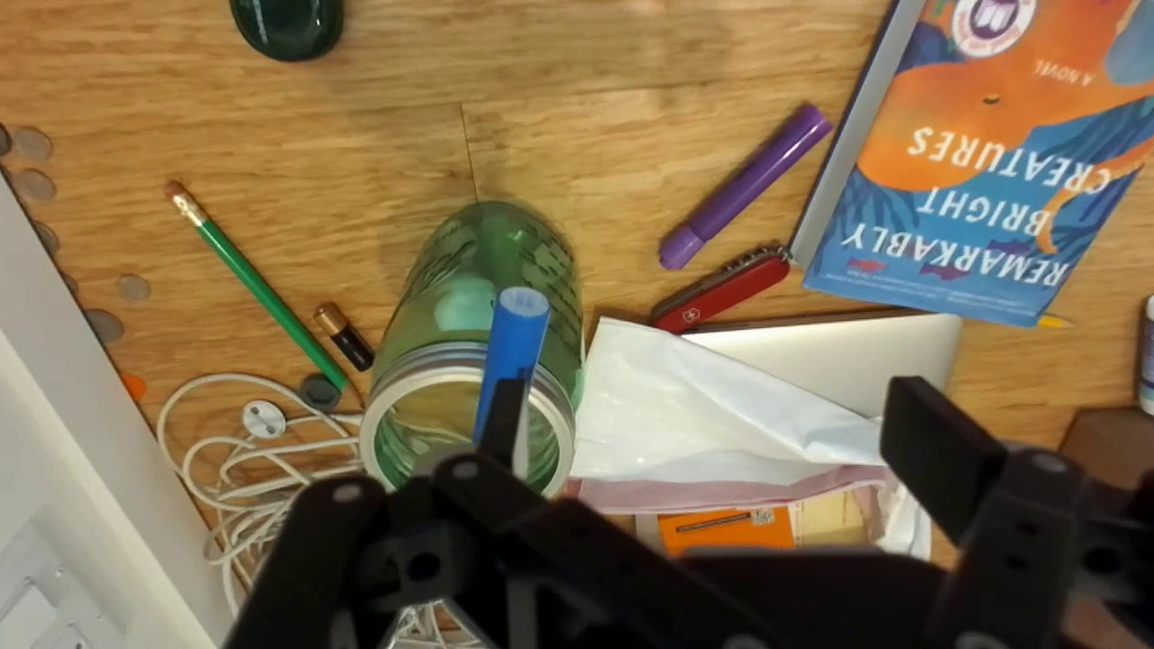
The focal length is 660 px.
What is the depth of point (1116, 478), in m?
0.445
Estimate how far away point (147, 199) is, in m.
0.380
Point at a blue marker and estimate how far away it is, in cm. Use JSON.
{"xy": [515, 318], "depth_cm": 20.9}
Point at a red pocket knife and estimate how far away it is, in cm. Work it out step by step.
Position in the image: (751, 273)
Edges: (651, 325), (787, 256)
Span in pixels = √((787 - 651)² + (325 - 256)²) = 153 px
Real span ≈ 9.1 cm
Distance from the camera = focal length · real span / span in pixels = 660 · 9.1 / 153 = 39.3 cm
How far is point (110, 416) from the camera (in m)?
0.432
